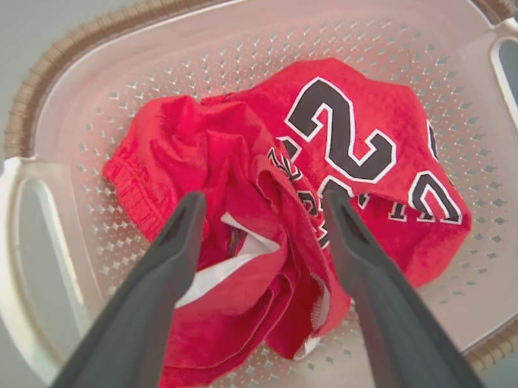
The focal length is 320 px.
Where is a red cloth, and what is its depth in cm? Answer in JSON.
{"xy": [274, 141], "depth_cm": 18.9}
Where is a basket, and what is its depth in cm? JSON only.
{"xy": [404, 14], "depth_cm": 20.6}
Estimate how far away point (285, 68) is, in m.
0.216
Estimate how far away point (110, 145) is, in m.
0.208
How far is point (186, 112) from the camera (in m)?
0.196
